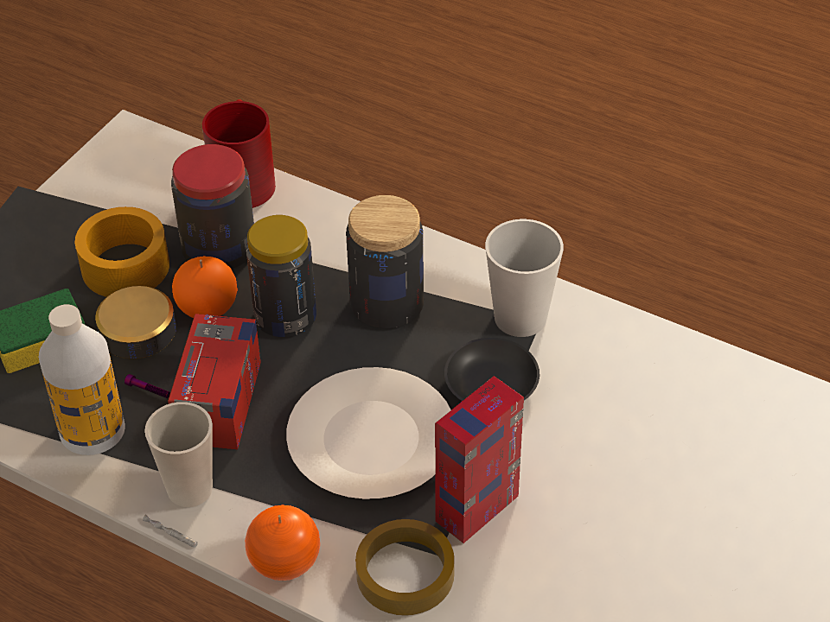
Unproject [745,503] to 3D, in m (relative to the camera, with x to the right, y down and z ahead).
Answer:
(0.333, 0.194, 1.644)

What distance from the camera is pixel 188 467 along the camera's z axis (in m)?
1.591

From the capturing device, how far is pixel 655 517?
64.31 inches

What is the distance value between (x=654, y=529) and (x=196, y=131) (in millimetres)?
1913

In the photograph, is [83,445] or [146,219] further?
[146,219]

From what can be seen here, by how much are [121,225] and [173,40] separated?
171.5cm

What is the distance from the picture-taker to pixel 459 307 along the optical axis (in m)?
1.833

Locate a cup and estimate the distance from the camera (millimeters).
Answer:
(522, 289), 1734 millimeters

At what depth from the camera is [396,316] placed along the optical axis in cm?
179.4

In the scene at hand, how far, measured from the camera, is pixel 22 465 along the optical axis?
1688 millimetres

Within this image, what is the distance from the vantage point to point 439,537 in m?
1.589

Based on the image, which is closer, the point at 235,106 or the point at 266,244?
the point at 266,244

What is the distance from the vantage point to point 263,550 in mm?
1545

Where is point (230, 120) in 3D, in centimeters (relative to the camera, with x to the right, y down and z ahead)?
(-22.0, -22.7, 194.4)

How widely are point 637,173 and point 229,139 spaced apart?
1.413 m

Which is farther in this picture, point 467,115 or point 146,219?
point 467,115

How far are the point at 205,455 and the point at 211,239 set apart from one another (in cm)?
32.5

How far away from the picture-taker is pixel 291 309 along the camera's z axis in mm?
1769
